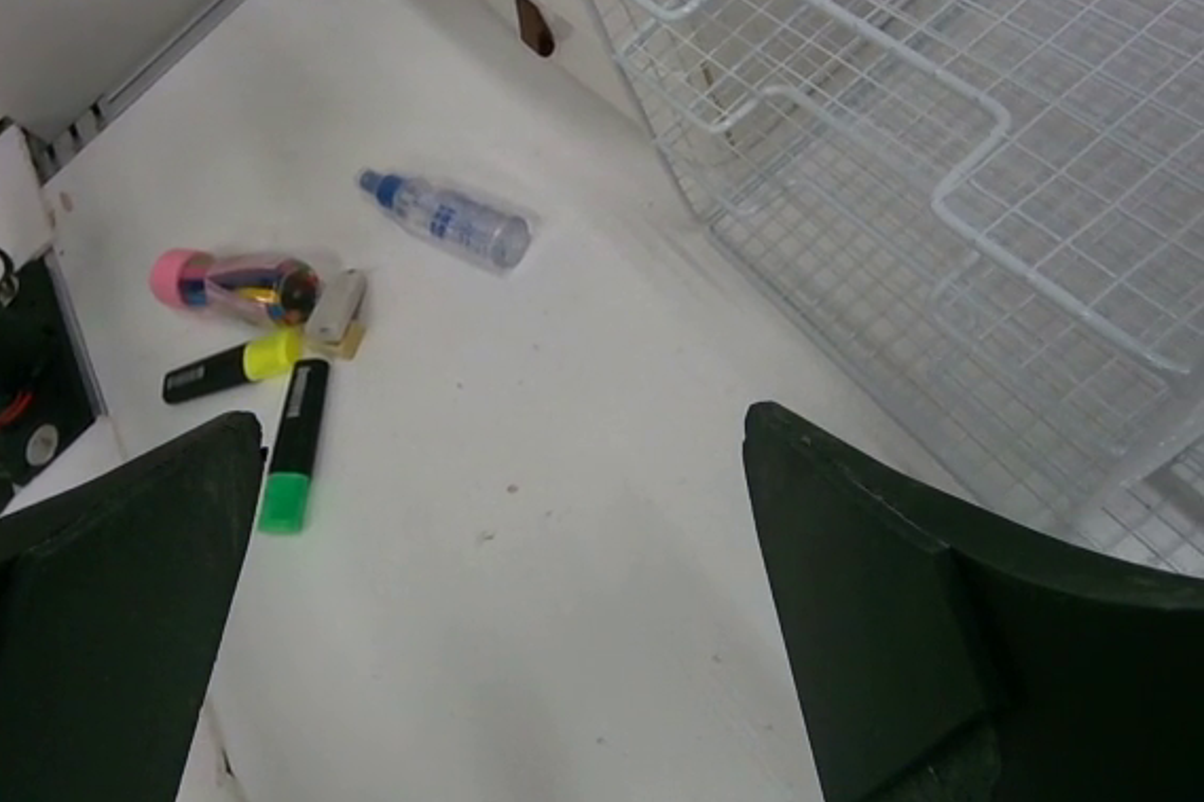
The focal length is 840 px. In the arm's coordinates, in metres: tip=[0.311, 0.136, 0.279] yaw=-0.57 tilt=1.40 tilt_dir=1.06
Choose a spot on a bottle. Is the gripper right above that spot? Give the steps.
Bottle: at (487, 235)
Where the gripper would land: (744, 634)
Error right in the picture ≈ -0.114 m
Error up in the picture ≈ 0.224 m
Picture right, in the arm's axes = (cos(yaw), sin(yaw)) = (cos(-0.57), sin(-0.57)) = (0.842, -0.540)
Picture up, in the arm's axes = (-sin(yaw), cos(yaw)) = (0.540, 0.842)
Move = error right * picture right + error up * picture up = -0.114 * (0.842, -0.540) + 0.224 * (0.540, 0.842) = (0.025, 0.250) m
Goal = tip + move = (0.311, 0.136) + (0.025, 0.250) = (0.336, 0.386) m
Distance to move = sqrt(0.025^2 + 0.250^2) = 0.251 m
Lined up (within 0.02 m)? 0.251 >= 0.02, so no
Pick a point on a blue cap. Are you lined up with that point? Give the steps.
Blue cap: at (379, 185)
Where the gripper would land: (744, 634)
Error right in the picture ≈ -0.186 m
Error up in the picture ≈ 0.277 m
Picture right, in the arm's axes = (cos(yaw), sin(yaw)) = (cos(-0.57), sin(-0.57)) = (0.842, -0.540)
Picture up, in the arm's axes = (-sin(yaw), cos(yaw)) = (0.540, 0.842)
Move = error right * picture right + error up * picture up = -0.186 * (0.842, -0.540) + 0.277 * (0.540, 0.842) = (-0.007, 0.334) m
Goal = tip + move = (0.311, 0.136) + (-0.007, 0.334) = (0.304, 0.470) m
Distance to move = sqrt((-0.007)^2 + 0.334^2) = 0.334 m
Lined up (within 0.02 m)? 0.334 >= 0.02, so no
